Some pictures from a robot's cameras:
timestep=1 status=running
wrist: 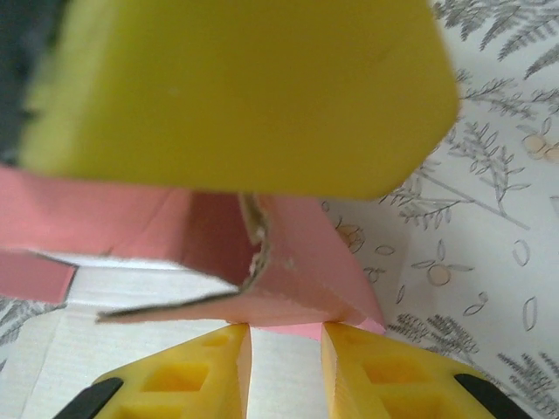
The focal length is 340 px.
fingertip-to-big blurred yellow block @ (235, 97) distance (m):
0.081
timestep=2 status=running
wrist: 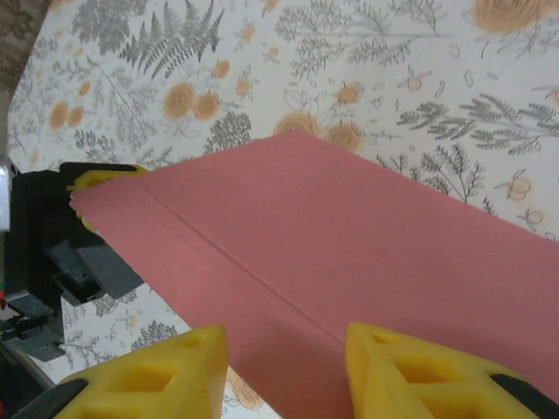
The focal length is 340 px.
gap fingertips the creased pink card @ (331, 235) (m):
0.059
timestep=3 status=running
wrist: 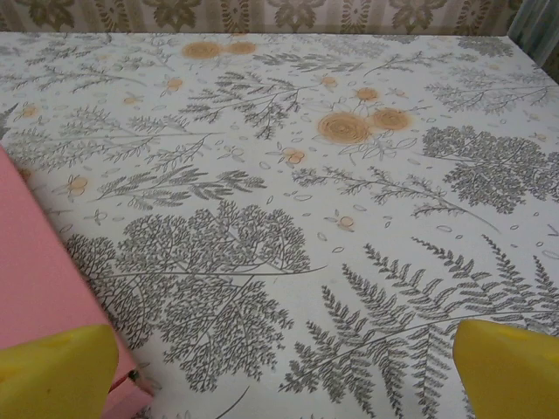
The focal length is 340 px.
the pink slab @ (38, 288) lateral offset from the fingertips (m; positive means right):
-0.106
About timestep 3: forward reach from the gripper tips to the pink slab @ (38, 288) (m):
0.049
